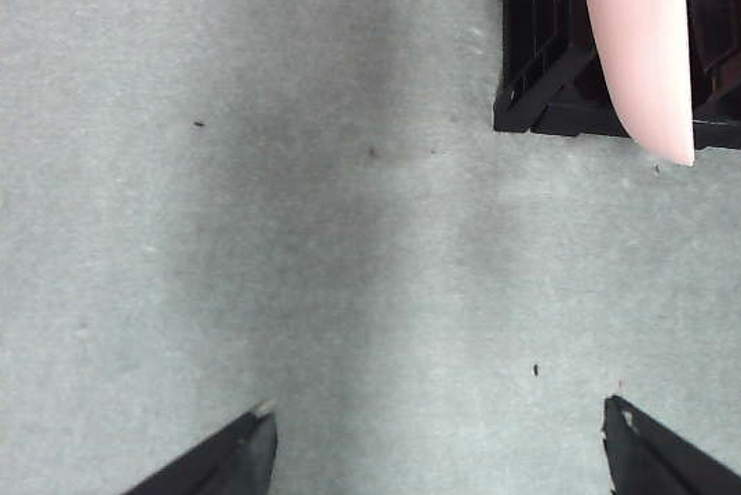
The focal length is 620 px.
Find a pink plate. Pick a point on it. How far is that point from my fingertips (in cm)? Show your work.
Where the fingertips would meet: pixel (446, 418), depth ≈ 12.3 cm
Pink plate: pixel (635, 33), depth ≈ 19.0 cm
Forward = object depth - fingertip depth = 19.0 - 12.3 = 6.7 cm
Right of the fingertips ≈ 5.8 cm
Down from the fingertips ≈ -10.0 cm
Straight-line distance = √(forward² + right² + down²) = √(6.7² + 5.8² + (-10.0)²) = 13.4 cm
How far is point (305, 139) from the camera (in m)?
0.276
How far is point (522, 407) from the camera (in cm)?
28.0
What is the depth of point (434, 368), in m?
0.273
